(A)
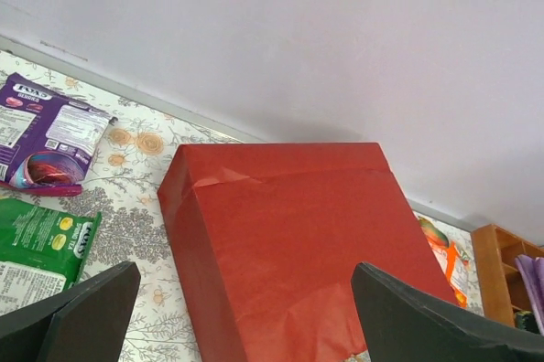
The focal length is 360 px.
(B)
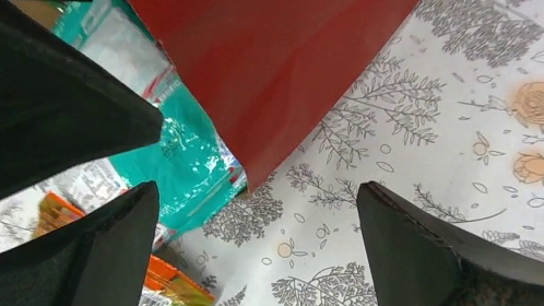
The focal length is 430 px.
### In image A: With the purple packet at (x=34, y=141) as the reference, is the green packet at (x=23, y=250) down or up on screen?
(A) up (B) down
B

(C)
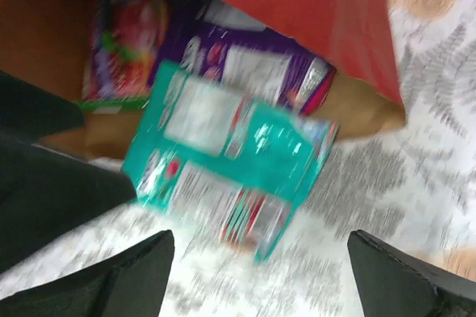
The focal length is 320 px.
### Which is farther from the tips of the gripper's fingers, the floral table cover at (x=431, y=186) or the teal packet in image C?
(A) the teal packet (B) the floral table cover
B

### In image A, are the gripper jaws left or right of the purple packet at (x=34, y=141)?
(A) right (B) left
A

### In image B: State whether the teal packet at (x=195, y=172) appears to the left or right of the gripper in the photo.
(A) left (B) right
A

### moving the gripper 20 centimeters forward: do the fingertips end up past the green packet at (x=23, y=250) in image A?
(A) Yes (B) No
A

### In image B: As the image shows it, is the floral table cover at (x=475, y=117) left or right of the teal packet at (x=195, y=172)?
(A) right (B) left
A

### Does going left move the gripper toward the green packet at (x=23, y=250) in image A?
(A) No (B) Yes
B

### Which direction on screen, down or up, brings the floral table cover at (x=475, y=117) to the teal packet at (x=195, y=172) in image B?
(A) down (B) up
A

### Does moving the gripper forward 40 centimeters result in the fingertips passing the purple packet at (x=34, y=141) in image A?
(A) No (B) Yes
B

